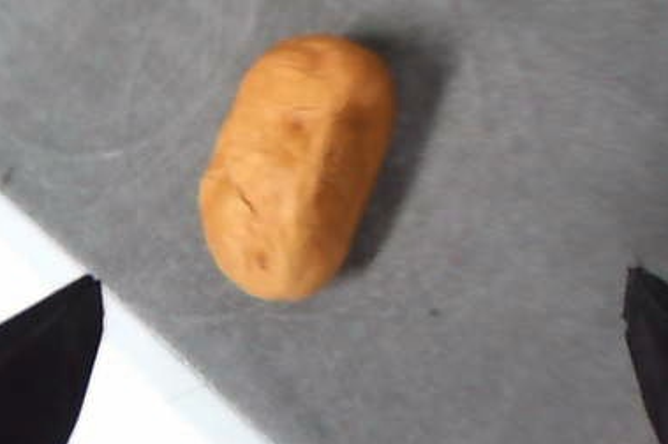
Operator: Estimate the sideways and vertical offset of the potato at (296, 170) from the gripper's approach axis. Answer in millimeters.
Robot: 22 millimetres left, 36 millimetres down
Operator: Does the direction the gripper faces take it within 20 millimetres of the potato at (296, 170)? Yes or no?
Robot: no
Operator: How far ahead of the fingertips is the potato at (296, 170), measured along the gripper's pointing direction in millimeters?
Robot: about 122 millimetres
